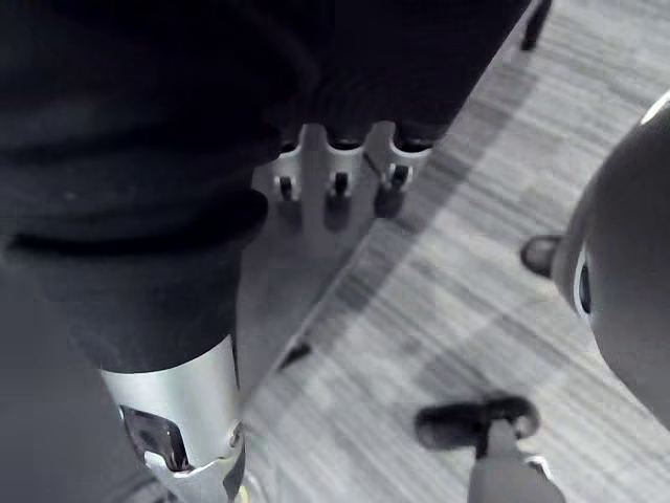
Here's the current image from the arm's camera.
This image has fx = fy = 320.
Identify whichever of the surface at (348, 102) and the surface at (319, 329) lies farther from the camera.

The surface at (319, 329)

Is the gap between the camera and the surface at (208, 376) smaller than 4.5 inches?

Yep

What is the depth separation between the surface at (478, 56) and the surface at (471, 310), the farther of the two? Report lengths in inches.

About 17.9 inches

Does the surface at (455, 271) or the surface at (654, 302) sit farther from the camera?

The surface at (455, 271)

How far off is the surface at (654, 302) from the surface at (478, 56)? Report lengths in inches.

About 6.4 inches

